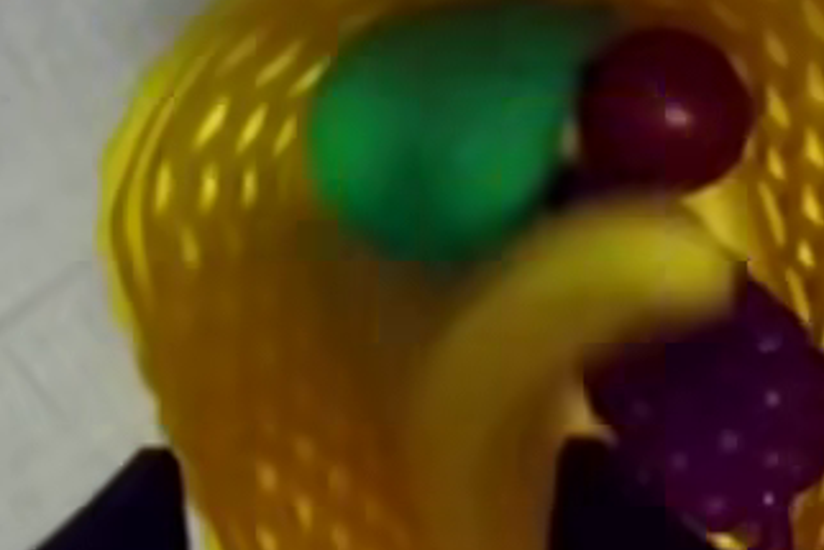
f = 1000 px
The green fruit seen at <446, 88> is approximately 0.061 meters in width.
Along the camera's viewing axis, the green fruit seen at <446, 88> is 0.244 meters out.
